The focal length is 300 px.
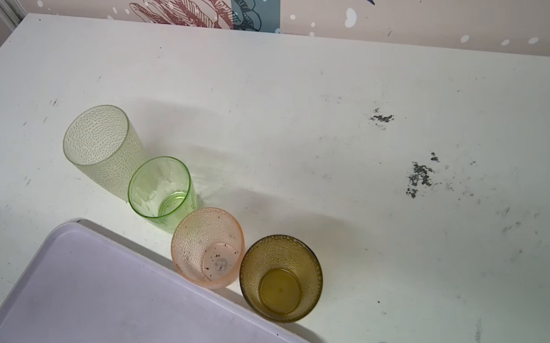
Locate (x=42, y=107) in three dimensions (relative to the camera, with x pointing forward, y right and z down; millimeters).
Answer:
(488, -419, -109)

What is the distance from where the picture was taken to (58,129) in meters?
0.463

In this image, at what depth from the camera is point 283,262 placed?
33.9 cm

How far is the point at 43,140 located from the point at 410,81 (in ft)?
1.901

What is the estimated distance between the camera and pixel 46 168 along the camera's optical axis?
427 millimetres

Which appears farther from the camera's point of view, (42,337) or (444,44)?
(444,44)

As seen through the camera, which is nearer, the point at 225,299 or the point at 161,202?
the point at 225,299

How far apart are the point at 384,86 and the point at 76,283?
49.0 cm

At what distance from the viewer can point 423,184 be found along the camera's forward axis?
1.321 ft

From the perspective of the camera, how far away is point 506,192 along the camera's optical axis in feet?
1.300

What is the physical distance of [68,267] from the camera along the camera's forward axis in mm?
348

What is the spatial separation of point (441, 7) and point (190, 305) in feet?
1.668

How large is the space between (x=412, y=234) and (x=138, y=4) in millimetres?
600

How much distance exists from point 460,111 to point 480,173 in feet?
0.290

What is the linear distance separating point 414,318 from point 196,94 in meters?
0.402

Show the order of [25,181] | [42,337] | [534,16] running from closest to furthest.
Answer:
[42,337] → [25,181] → [534,16]

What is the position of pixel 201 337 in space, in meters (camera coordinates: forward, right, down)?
(0.315, -0.081, 0.170)

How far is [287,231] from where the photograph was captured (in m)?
0.375

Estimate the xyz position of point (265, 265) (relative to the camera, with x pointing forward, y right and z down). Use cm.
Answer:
(33.6, -1.3, 9.8)

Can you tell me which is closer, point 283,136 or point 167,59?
point 283,136

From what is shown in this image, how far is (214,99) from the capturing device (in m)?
0.479

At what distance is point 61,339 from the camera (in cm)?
30.9

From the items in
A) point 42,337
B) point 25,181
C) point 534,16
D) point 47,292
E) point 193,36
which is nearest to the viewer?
point 42,337
